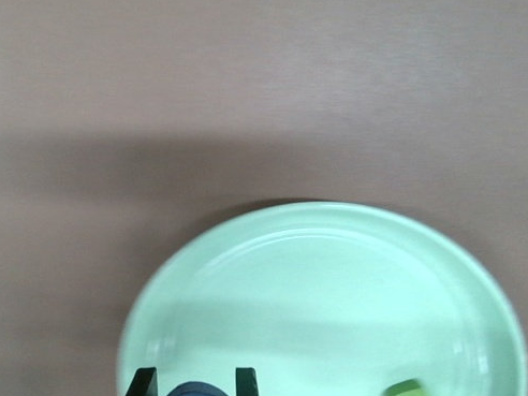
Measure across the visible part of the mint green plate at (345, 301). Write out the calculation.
Actual size ≈ 18.1 cm
Edges: (154, 274), (527, 384)
Size in pixels = sqrt((527 - 154)^2 + (384 - 274)^2) = 389 px
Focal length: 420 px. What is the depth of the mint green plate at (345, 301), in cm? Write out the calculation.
Depth = focal length * actual size / size in pixels = 420 * 18.1 / 389 = 19.5 cm
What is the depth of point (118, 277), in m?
0.228
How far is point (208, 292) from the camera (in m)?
0.220
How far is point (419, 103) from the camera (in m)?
0.189
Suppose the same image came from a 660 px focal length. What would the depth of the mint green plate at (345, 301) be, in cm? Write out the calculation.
Depth = focal length * actual size / size in pixels = 660 * 18.1 / 389 = 30.7 cm
